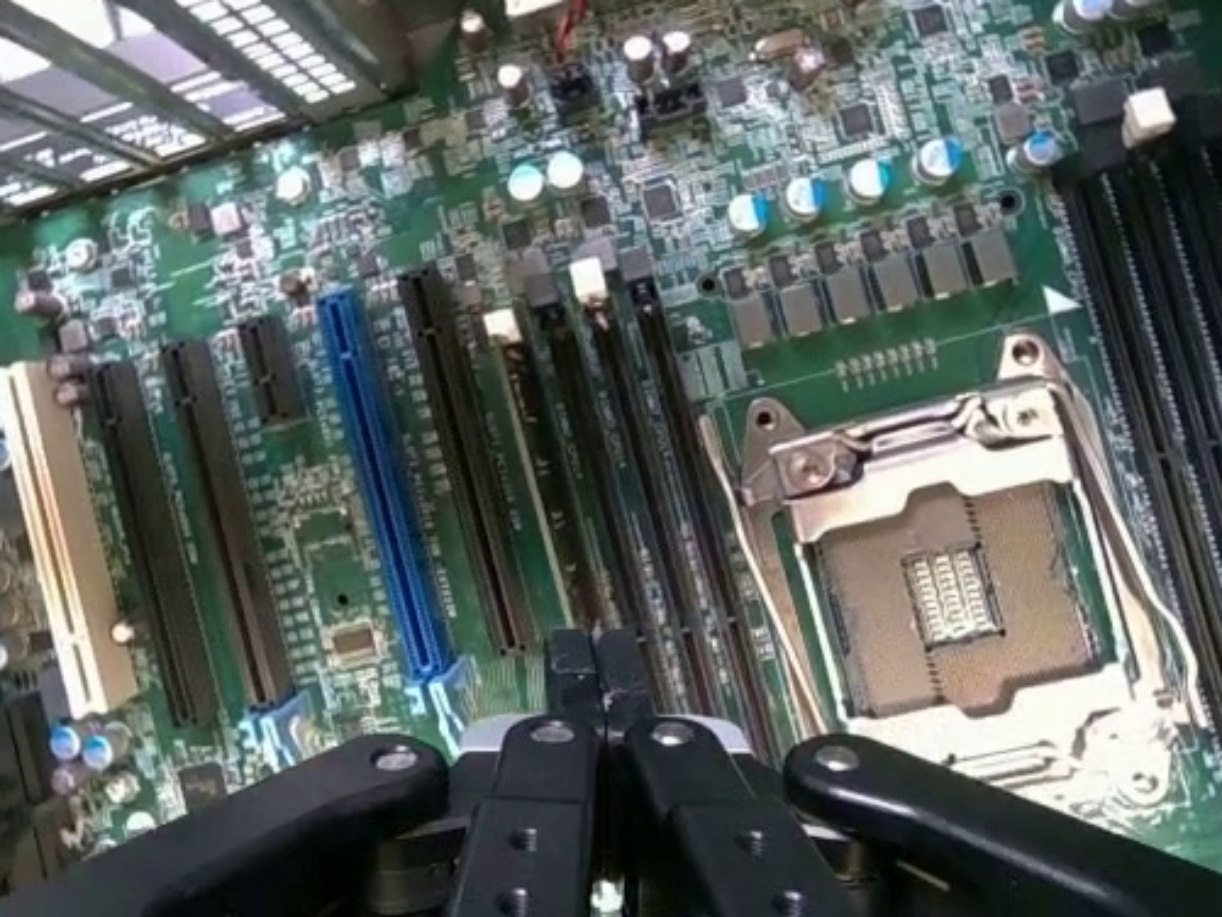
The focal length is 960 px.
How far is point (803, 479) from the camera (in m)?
0.21
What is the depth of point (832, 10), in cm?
21.3
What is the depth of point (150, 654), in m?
0.24
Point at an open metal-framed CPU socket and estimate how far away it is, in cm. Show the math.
Position in the image: (950, 584)
Opposite edges: (781, 645), (1139, 556)
Size in pixels = √((1139 - 781)² + (645 - 556)²) = 369 px
Physical size ≈ 7.8 cm
Distance = focal length · physical size / size in pixels = 960 · 7.8 / 369 = 20.3 cm
